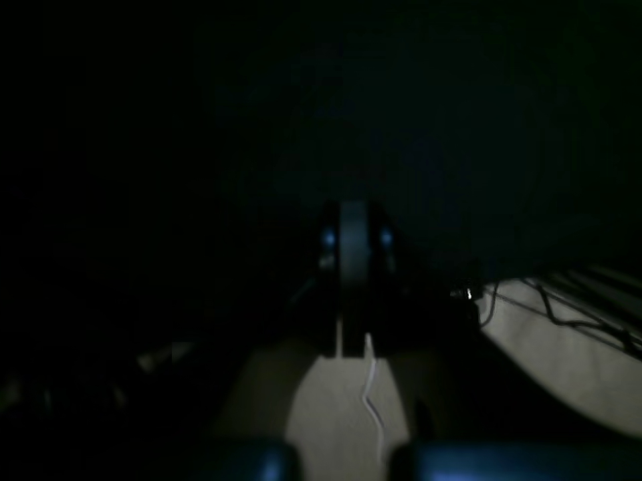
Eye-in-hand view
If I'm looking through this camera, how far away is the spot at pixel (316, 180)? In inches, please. Somewhere near 5.9 inches.
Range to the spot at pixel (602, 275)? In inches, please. Close to 12.5 inches.
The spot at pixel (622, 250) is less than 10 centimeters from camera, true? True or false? False.
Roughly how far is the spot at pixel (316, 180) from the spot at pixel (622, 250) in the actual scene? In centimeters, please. Best guess: 14.4 centimeters.
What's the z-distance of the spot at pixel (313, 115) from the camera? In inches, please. Maybe 5.6 inches.
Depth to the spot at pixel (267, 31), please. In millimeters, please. 136 millimeters, roughly.
